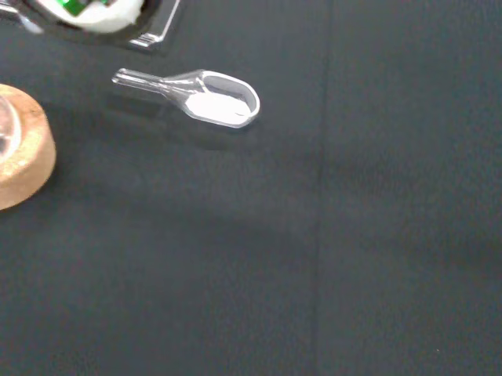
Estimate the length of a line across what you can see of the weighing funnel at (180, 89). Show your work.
Physical size ≈ 11.2 cm
Edge pixels: (115, 73), (260, 109)
Apparent size = √((260 − 115)² + (109 − 73)²) = 149 px
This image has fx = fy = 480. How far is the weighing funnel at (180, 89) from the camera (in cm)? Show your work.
Distance = focal length × physical size ÷ apparent size = 480 × 11.2 ÷ 149 = 36.1 cm
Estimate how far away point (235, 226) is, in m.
0.314
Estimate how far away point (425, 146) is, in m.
0.382
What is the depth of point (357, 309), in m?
0.301
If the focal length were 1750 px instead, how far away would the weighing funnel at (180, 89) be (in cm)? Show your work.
Distance = focal length × physical size ÷ apparent size = 1750 × 11.2 ÷ 149 = 131.5 cm
